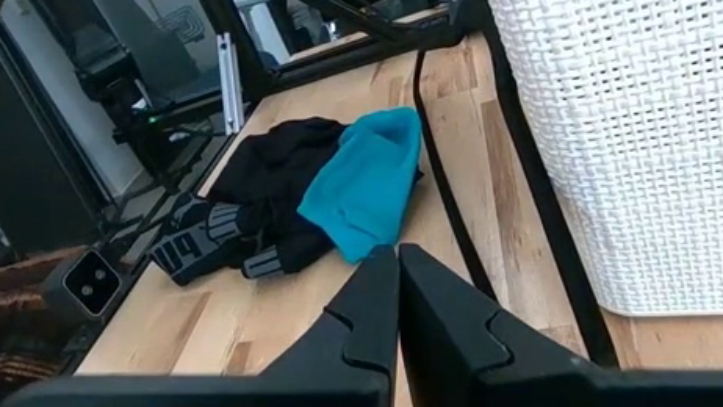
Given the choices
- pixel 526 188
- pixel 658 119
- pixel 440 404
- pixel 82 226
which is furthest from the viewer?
pixel 82 226

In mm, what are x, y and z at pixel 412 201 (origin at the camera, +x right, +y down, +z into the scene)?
(40, -2, 404)

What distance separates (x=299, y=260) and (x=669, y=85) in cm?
27.4

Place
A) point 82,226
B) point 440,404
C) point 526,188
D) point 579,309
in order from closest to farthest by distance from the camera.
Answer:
point 440,404
point 579,309
point 526,188
point 82,226

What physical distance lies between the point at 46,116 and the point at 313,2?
2018 millimetres

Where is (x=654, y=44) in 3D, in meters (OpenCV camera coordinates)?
(0.093, -0.050, 0.159)

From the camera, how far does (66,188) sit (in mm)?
2273

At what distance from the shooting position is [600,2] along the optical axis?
15.4 centimetres

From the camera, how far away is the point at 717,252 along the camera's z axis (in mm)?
207

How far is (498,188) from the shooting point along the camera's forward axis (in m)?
0.377

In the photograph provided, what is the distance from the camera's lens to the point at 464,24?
64.8 centimetres

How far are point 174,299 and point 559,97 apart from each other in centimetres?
34.3

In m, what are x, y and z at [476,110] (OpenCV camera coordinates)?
(0.110, -0.090, 0.487)

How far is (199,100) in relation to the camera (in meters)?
0.804

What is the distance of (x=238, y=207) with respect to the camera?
398 millimetres

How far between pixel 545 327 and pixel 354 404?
0.841ft

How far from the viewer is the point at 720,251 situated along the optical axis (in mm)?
206

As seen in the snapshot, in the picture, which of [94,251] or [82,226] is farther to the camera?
[82,226]

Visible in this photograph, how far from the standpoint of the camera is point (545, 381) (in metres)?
0.043

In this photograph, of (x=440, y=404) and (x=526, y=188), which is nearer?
(x=440, y=404)

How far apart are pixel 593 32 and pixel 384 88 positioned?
0.463m

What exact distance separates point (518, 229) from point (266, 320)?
180 mm

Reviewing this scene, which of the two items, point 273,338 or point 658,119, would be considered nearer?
point 658,119
